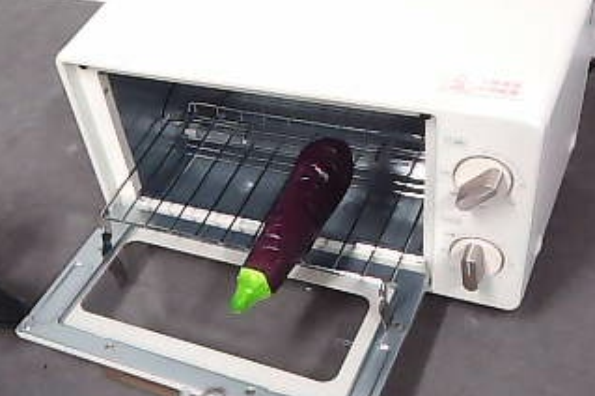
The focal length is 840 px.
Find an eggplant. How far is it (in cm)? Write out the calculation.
Location: (293, 217)
Endpoints: (267, 213), (314, 239)
Size in pixels = sqrt((314 - 267)**2 + (239 - 213)**2) = 54 px
Physical size ~ 4.0 cm
Depth = focal length * physical size / size in pixels = 840 * 4.0 / 54 = 62.2 cm
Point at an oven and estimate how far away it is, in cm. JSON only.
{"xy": [353, 56], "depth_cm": 57.7}
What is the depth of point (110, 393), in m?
0.672
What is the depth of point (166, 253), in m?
0.767
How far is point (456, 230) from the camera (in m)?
0.590
